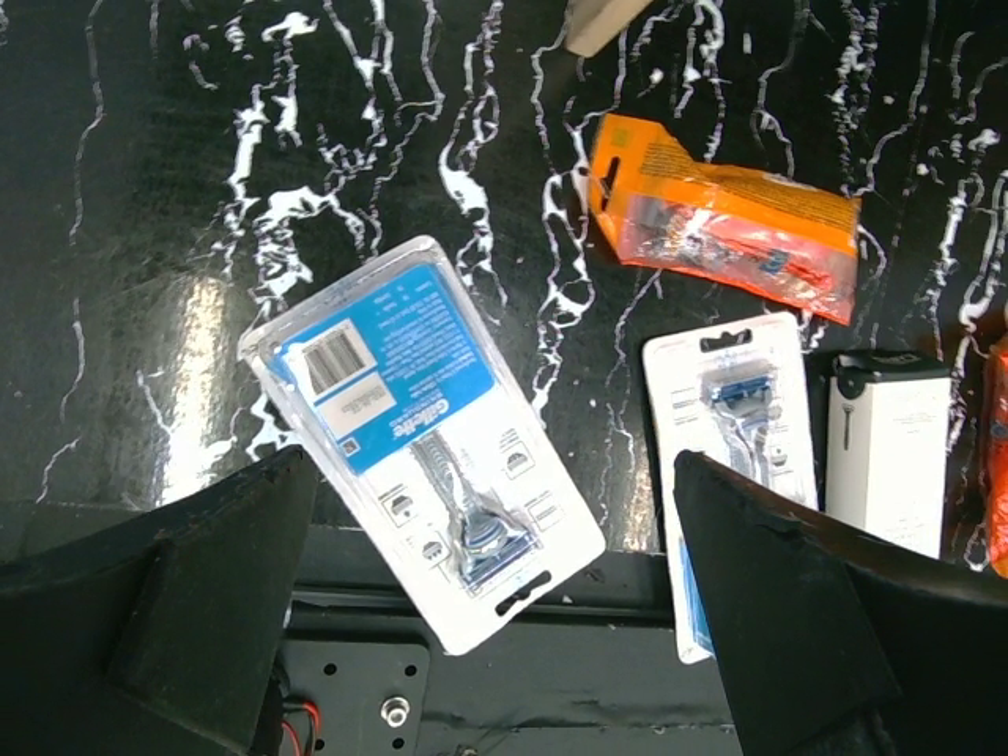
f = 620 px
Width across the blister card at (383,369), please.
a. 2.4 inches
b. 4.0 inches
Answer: b.
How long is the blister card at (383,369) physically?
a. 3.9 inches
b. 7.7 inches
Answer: b.
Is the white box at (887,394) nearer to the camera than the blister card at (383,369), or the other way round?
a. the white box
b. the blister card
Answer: b.
